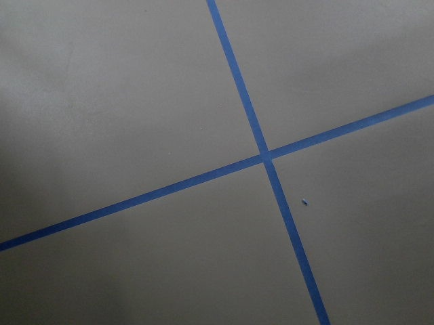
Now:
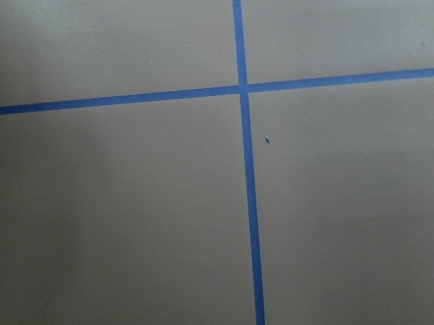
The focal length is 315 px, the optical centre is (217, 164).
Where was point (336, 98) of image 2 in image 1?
[364, 142]
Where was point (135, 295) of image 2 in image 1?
out of view
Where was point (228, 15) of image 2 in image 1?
[232, 89]
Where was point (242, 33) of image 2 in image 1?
[250, 103]
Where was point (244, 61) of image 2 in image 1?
[259, 130]
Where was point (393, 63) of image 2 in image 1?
[412, 93]
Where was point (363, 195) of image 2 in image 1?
[425, 237]
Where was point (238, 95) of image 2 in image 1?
[262, 164]
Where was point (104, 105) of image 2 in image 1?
[133, 206]
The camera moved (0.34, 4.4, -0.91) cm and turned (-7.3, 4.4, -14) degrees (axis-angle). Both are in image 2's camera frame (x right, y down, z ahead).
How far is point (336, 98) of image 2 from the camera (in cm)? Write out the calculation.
Match in image 1: (364, 142)
Lens distortion: small
Without the rotation = (364, 142) rotated by (7.3, -4.4, 14) degrees = (343, 136)
Disparity in y = 136 - 98 = 38 px
Pixels from centre = 136 - 164 = -28 px
Depth = (focal length × move down - pixels from centre × move ahead) / disparity = (315 × 4.4 - (-28) × (-0.91)) / 38 = (1386 - 25.48) / 38 = 1360.52 / 38 = 35.8 cm
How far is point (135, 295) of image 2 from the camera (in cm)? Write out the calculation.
Match in image 1: out of view, so can't triangulate
Estimated depth ≈ 36.3 cm
